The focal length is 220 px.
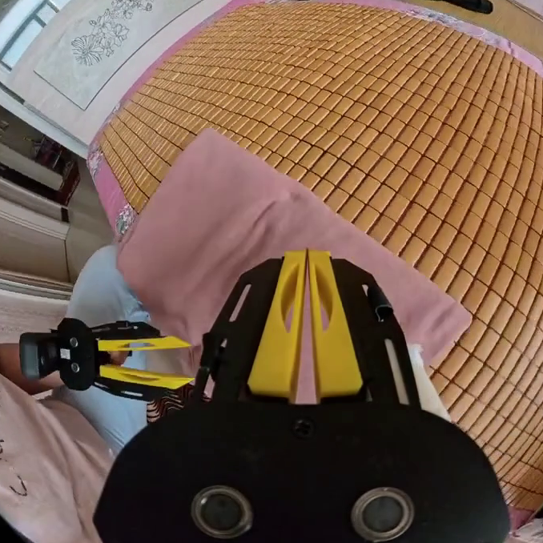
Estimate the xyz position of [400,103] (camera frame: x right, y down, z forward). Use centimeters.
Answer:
(19.7, -26.5, 25.3)

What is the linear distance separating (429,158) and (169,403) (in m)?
0.645

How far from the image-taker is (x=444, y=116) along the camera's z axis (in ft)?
0.739

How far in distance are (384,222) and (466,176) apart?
0.145m

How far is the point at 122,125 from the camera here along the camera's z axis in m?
0.571

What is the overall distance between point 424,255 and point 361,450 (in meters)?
0.252

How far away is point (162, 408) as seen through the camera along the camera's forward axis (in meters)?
0.403

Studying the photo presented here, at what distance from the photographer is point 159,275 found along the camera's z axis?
1.110ft

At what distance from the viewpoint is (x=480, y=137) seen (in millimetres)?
201

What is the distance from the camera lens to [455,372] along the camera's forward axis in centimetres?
19.0

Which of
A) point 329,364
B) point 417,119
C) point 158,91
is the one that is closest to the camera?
point 329,364

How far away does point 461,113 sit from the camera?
0.213 metres

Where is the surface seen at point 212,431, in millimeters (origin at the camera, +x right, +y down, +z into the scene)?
(-16, 40, 48)

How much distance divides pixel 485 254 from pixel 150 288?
484 millimetres

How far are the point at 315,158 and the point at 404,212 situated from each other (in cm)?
14.6

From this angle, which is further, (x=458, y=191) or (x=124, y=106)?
(x=124, y=106)

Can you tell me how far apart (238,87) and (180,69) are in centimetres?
35.5

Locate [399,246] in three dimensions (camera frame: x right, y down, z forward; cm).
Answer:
(15.1, -2.8, 23.8)

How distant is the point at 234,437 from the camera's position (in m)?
0.047

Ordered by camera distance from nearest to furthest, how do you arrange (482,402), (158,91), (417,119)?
(482,402)
(417,119)
(158,91)

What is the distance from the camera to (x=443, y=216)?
22.1 centimetres

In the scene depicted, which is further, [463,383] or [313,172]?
[313,172]
